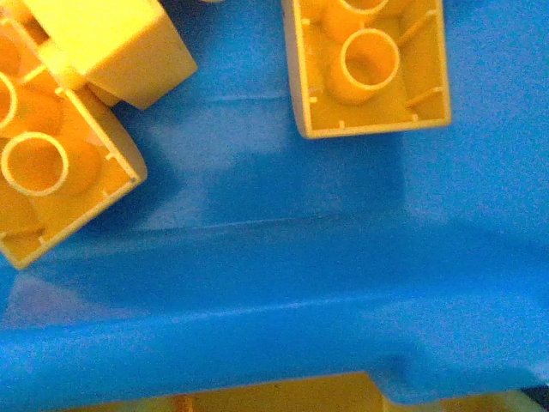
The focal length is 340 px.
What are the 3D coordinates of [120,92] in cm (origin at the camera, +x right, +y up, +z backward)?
(-3.3, 2.5, -7.2)

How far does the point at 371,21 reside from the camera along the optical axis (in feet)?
0.25

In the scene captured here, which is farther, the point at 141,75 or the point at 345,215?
the point at 345,215

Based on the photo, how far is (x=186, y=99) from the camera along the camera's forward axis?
8.7 cm

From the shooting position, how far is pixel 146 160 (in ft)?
0.29

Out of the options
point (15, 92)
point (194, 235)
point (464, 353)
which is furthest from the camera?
point (194, 235)

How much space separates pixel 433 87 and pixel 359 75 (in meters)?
0.02

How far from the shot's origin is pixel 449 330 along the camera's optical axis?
1.58 inches

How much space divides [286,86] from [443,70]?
0.04 meters

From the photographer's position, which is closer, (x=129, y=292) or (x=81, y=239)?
(x=129, y=292)

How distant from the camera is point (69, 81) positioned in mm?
63

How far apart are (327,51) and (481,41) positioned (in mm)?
33

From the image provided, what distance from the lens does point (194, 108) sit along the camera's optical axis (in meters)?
0.09

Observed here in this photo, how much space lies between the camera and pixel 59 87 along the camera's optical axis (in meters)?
0.07

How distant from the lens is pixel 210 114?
8.7 centimetres

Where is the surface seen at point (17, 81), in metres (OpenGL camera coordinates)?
(-0.052, 0.025, -0.067)

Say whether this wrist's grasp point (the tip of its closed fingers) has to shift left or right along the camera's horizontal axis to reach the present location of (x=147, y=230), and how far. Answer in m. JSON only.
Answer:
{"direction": "left", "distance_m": 0.036}

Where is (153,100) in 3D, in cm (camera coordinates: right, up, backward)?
(-3.2, 2.8, -8.8)

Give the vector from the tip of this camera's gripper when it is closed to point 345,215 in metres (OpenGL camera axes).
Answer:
(0.018, 0.033, 0.001)

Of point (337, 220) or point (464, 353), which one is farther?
point (337, 220)

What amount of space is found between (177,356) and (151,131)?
6.6cm

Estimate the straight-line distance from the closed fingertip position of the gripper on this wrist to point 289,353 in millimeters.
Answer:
57

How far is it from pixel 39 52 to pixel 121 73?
1.4cm

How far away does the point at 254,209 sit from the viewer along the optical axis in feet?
0.30

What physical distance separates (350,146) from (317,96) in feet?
0.06

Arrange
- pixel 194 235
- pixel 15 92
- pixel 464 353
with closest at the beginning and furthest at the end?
pixel 464 353 < pixel 15 92 < pixel 194 235
